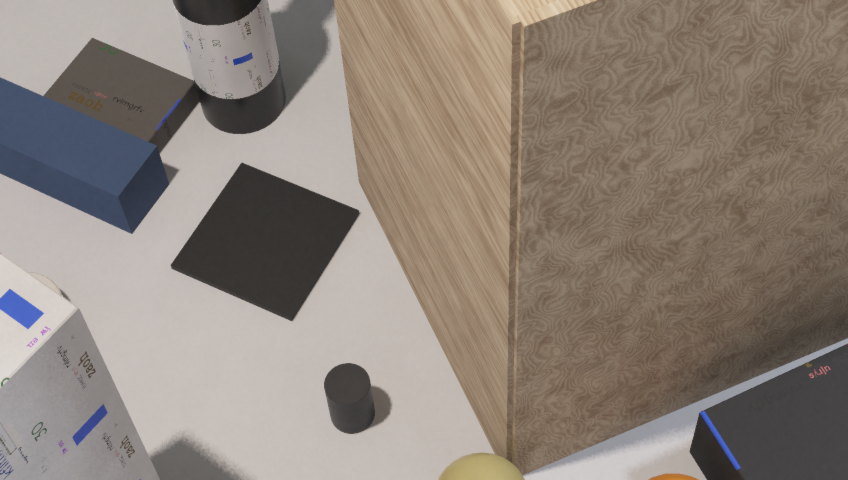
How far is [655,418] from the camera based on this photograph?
91.3 centimetres

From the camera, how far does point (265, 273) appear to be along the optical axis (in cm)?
97.6

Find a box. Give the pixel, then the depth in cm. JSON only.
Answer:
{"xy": [126, 92], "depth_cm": 103.9}

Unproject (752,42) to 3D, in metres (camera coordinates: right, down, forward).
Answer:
(0.136, -0.082, 0.621)

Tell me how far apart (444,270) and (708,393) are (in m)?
0.193

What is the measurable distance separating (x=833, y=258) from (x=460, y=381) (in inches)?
9.39

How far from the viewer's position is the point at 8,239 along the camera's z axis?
1004 mm

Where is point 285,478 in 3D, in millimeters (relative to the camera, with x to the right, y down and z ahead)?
(-83, 144, 903)

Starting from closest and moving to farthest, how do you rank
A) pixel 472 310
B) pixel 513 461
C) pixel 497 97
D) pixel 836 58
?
pixel 497 97 → pixel 836 58 → pixel 472 310 → pixel 513 461

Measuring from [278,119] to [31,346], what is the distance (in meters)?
0.425

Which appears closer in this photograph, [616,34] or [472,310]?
[616,34]

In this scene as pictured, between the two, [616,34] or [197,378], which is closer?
[616,34]

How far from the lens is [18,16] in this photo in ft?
3.643

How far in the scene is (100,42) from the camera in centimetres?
106.4

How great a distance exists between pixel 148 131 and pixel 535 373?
0.366 meters

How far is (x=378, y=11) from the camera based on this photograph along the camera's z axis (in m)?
0.760

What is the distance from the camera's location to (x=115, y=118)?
102.7cm

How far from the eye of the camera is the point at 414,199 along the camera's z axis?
85.2 cm
